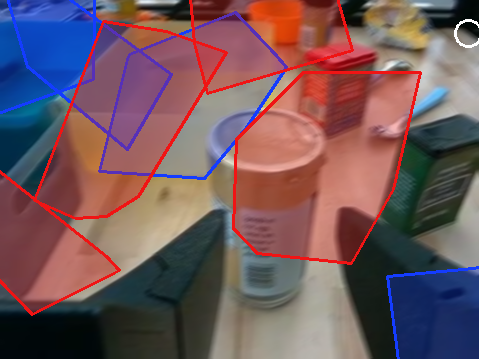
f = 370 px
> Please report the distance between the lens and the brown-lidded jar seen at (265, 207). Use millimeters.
174 millimeters
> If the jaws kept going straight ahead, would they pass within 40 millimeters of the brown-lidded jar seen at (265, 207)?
Yes
